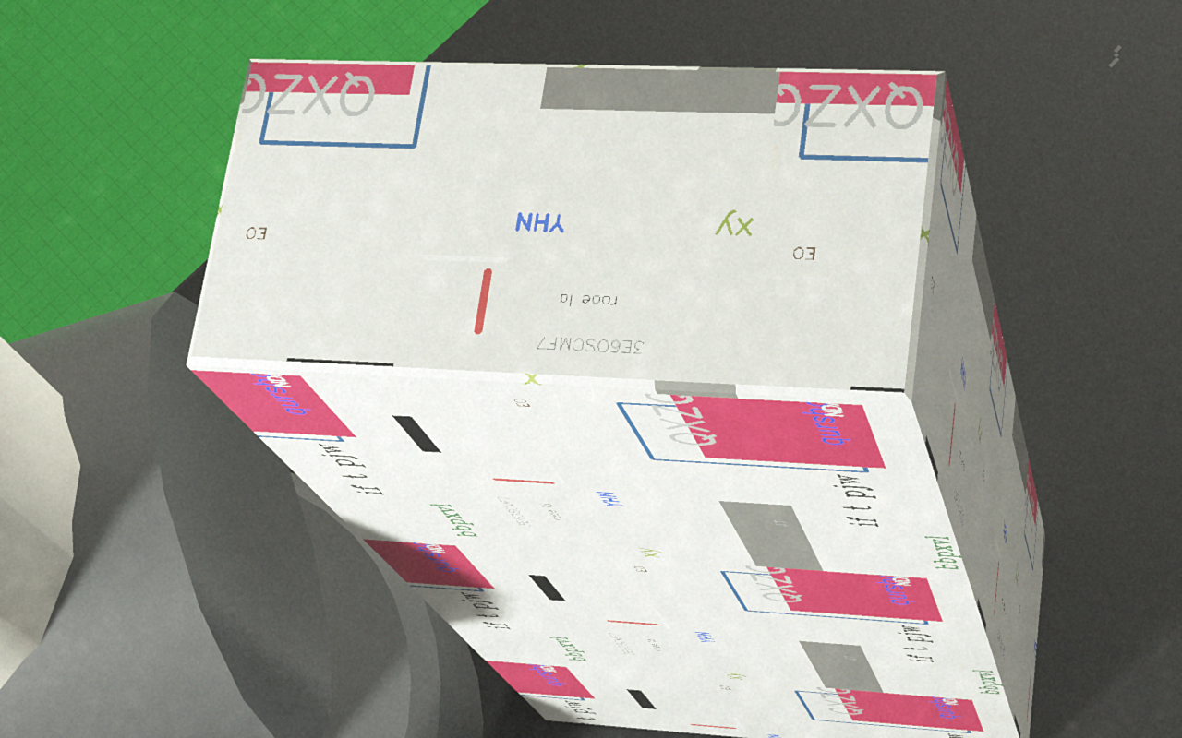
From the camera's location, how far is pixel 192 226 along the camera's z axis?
1.335 meters

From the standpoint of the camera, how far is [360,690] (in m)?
0.428

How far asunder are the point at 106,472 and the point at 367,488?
3.5cm

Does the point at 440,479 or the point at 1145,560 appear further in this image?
the point at 1145,560

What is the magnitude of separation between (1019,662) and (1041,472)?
0.170 ft

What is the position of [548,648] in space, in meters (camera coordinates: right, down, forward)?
(-0.007, 0.044, 0.404)

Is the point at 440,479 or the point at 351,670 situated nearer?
the point at 440,479

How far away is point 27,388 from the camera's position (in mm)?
332

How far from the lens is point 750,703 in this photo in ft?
1.379

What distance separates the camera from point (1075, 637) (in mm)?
439

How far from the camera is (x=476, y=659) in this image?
0.463m

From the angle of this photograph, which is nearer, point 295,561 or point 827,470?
point 827,470

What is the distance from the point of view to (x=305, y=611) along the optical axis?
387 millimetres

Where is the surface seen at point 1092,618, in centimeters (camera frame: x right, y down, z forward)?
(8.6, 4.3, 44.0)

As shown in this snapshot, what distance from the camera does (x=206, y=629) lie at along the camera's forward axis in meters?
0.338

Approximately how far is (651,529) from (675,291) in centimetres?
5.7

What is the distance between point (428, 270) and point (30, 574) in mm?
75

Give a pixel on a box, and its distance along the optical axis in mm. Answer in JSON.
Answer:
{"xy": [646, 381], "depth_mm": 283}
